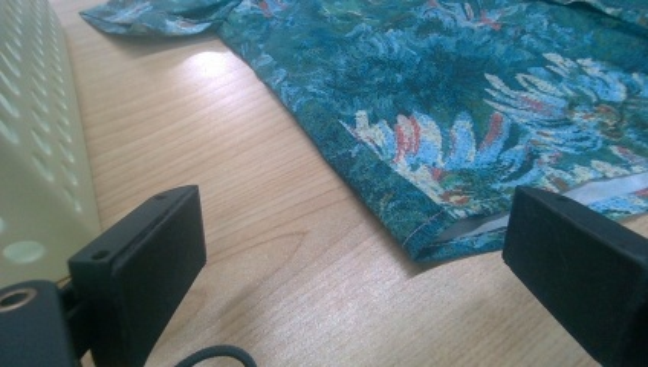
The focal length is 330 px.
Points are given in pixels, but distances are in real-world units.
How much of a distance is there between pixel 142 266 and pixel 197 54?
7.81 inches

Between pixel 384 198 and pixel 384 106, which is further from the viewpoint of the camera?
pixel 384 106

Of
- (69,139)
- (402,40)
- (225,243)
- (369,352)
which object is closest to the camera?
(369,352)

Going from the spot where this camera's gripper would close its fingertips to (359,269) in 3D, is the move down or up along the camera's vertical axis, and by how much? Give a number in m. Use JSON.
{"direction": "down", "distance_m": 0.022}

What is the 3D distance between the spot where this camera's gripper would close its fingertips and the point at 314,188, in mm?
29

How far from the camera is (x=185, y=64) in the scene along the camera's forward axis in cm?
21.8

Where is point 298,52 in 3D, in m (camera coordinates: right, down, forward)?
(-0.016, -0.082, 0.206)

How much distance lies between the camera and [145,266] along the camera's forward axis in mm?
67

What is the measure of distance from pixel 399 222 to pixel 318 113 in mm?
74

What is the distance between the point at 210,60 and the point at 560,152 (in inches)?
8.04

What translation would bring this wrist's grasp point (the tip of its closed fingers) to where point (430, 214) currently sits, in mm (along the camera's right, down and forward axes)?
(28, 4, 4)

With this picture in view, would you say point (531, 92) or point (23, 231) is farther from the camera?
point (531, 92)

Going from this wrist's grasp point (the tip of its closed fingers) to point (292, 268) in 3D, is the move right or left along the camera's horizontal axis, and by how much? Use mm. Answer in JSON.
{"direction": "left", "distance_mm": 21}

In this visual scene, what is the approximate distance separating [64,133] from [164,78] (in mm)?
78

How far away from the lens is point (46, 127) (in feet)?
0.424

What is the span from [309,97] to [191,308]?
115mm

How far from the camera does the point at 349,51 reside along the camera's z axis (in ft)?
0.671

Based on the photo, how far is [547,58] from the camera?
0.612ft

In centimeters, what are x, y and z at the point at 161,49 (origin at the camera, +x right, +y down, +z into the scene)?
(-11.7, -9.6, 23.7)

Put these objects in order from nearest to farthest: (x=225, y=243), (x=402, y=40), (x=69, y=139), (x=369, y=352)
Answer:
1. (x=369, y=352)
2. (x=225, y=243)
3. (x=69, y=139)
4. (x=402, y=40)

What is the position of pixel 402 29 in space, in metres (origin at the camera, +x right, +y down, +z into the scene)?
(0.052, -0.102, 0.219)

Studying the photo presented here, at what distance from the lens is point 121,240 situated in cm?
6.4

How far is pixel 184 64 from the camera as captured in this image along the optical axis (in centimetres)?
21.8

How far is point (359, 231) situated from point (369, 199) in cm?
1.3

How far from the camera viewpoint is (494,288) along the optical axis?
10.5 centimetres

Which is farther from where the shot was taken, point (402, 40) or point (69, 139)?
point (402, 40)

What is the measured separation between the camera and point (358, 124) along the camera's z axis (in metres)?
0.160
